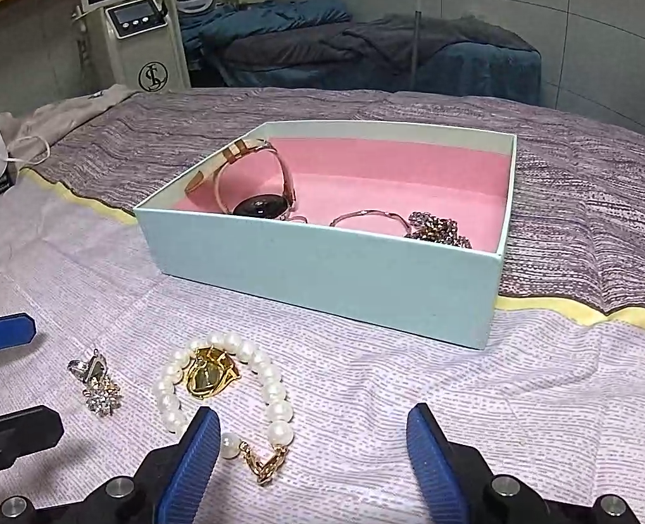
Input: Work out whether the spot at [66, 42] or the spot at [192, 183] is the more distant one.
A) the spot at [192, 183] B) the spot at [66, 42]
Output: B
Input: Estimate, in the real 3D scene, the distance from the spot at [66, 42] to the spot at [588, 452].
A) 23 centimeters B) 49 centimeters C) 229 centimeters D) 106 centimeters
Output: C
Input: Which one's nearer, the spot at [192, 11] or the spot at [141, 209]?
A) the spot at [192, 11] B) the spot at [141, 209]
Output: B
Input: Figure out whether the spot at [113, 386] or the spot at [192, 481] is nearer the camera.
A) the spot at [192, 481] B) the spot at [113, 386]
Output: A
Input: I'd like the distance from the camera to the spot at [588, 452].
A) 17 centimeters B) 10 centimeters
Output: B
